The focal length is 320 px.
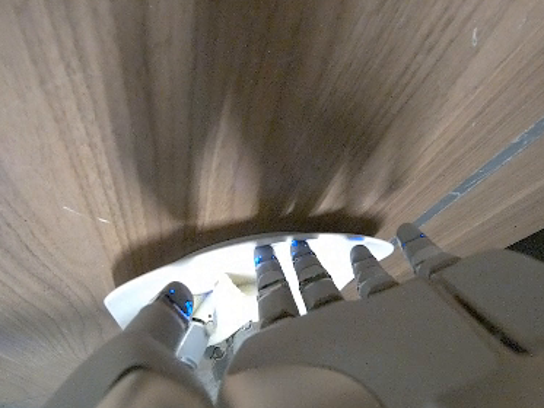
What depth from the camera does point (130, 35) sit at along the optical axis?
96 mm

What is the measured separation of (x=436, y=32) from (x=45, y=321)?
0.316 meters

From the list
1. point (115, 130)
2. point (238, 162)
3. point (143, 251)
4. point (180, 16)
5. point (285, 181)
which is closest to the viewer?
point (180, 16)

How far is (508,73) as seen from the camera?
0.144 metres

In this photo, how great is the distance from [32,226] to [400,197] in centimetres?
21.4

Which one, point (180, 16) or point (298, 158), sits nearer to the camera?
point (180, 16)

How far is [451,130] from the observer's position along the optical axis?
0.560 feet

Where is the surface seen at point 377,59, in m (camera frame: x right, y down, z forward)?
(0.039, -0.050, 0.122)

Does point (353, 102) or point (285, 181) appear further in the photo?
point (285, 181)

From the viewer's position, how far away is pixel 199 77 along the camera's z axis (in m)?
0.112

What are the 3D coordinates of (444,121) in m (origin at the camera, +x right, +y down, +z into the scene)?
(0.087, -0.038, 0.163)

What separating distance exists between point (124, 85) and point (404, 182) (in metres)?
0.167

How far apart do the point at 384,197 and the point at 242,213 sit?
0.319ft

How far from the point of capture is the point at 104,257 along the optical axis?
0.648 ft

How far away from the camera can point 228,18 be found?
0.098 metres

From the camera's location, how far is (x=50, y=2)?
0.086m

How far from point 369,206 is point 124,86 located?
0.165 metres

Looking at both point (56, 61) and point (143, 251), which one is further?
point (143, 251)

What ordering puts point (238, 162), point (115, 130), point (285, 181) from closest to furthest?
1. point (115, 130)
2. point (238, 162)
3. point (285, 181)

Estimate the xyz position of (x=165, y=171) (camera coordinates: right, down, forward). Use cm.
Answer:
(-4.7, -1.3, 14.7)

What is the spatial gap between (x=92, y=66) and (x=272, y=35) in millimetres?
55

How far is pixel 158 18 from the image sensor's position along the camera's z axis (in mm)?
94

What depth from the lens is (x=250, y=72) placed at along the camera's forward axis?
11.5cm
